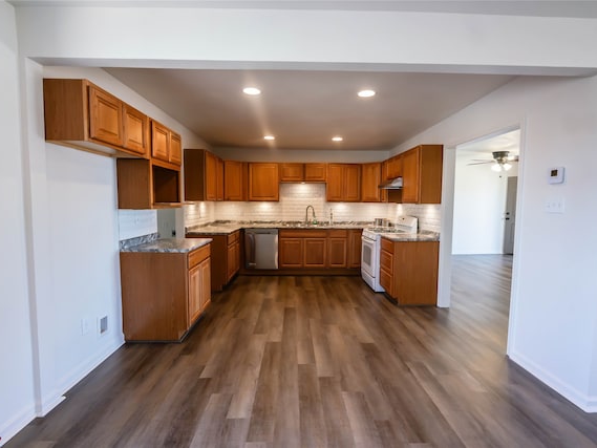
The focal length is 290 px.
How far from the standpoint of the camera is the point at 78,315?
2.28m

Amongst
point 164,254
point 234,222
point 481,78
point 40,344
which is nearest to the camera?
point 40,344

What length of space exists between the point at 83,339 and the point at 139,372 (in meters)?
0.50

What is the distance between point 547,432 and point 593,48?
2.35 m

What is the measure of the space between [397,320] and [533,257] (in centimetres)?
157

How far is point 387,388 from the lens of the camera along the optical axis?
2.12 metres

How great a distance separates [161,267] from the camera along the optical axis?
9.22ft

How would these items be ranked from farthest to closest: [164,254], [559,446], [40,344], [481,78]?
[164,254], [481,78], [40,344], [559,446]

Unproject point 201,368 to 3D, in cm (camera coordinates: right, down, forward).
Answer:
(-78, 118, 241)

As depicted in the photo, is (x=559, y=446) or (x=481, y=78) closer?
(x=559, y=446)

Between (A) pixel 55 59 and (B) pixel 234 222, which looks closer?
(A) pixel 55 59

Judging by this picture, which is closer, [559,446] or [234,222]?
[559,446]

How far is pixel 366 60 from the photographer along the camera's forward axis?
1.75m

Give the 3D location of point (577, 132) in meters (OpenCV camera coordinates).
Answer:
(1.93, -0.63, 1.97)

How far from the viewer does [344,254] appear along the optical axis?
539 centimetres

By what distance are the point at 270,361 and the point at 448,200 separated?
2892 millimetres

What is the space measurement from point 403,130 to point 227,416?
4041mm

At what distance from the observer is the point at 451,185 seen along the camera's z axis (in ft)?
12.1

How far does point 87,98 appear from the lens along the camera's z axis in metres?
1.88

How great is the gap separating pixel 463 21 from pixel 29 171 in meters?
2.74

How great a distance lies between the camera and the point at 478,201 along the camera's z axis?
7.21 m

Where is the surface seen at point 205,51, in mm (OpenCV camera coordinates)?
(-547, -1013, 1741)

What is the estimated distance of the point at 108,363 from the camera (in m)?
2.50
